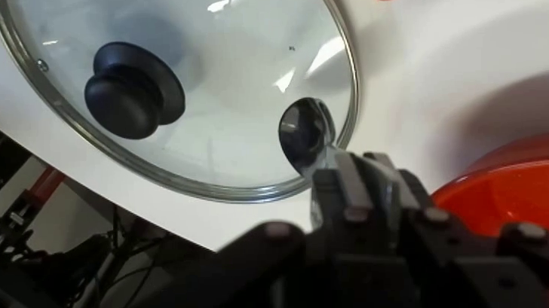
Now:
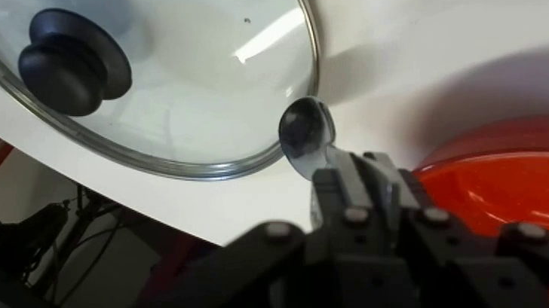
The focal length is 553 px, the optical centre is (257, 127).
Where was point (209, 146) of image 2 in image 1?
[252, 170]
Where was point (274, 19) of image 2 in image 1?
[318, 46]
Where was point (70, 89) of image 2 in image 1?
[131, 114]
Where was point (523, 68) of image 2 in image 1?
out of view
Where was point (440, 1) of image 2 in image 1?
[470, 25]
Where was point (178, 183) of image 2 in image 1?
[222, 207]
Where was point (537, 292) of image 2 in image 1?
on the gripper
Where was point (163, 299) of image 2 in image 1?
on the gripper
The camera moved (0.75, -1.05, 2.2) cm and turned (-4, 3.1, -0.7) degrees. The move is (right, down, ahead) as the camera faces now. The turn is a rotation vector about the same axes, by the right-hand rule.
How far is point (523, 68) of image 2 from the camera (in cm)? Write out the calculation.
Same point in image 1: out of view, so can't triangulate
Depth ≈ 24.9 cm
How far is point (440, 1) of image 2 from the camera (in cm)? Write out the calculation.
Same point in image 1: (470, 25)
Lens distortion: small
Corrected for the turn = (470, 25) rotated by (4, -3.1, 0.7) degrees = (441, -11)
Parallax in y = -11 - 1 = -12 px
Pixels from centre = -11 - 127 = -138 px
Depth = (focal length * move down - pixels from centre * move ahead) / parallax = (553 * (-1.05) - (-138) * 2.2) / (-12) = (-580.65 - (-303.6)) / (-12) = -277.05 / (-12) = 23.1 cm
